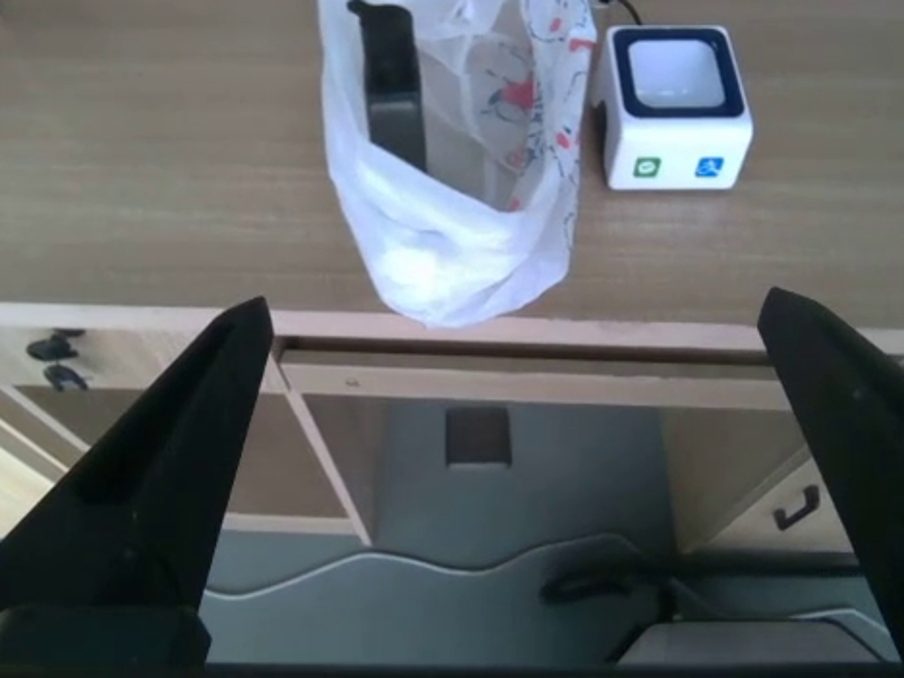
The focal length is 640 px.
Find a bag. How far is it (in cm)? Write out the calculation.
Pixel: (460, 226)
Endpoints: (327, 154), (578, 154)
Span in the image = 578 - 327 = 251 px
True span ~ 13.8 cm
Distance = focal length * true span / span in the image = 640 * 13.8 / 251 = 35.2 cm
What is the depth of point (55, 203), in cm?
47.1
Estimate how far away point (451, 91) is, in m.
0.533
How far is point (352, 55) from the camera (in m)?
0.373
